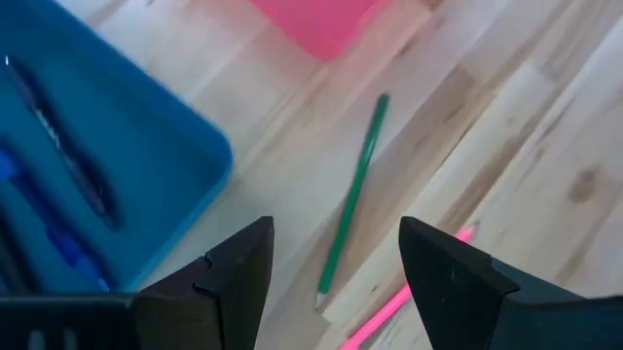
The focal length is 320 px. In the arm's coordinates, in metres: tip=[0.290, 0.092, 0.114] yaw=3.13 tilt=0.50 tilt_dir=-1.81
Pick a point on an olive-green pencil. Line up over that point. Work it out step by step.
Olive-green pencil: pixel (352, 199)
Going straight down, the gripper lands at: (307, 226)
Gap right in the picture: about 0.035 m
Gap up in the picture: about 0.020 m
Picture right, in the arm's axes = (cos(yaw), sin(yaw)) = (cos(3.13), sin(3.13)) = (-1.000, 0.012)
Picture up, in the arm's axes = (-sin(yaw), cos(yaw)) = (-0.012, -1.000)
Move = gap right * picture right + gap up * picture up = 0.035 * (-1.000, 0.012) + 0.020 * (-0.012, -1.000) = (-0.035, -0.020) m
Target = tip + move = (0.290, 0.092) + (-0.035, -0.020) = (0.255, 0.072) m
Length of the move = sqrt((-0.035)^2 + (-0.020)^2) = 0.040 m
Lined up already (within 0.02 m)? 0.040 >= 0.02, so no
